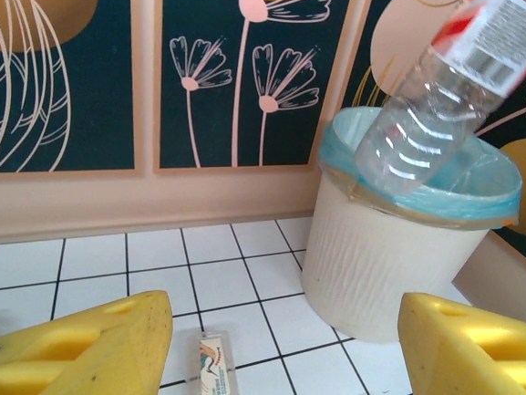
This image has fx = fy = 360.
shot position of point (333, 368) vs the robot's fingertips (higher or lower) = lower
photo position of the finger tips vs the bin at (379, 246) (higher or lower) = lower
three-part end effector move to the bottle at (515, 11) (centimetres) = 13 to the right / 7 up / 16 forward
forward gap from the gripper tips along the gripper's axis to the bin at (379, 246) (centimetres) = 30
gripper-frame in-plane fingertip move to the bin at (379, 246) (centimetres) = 12 to the right / 21 down
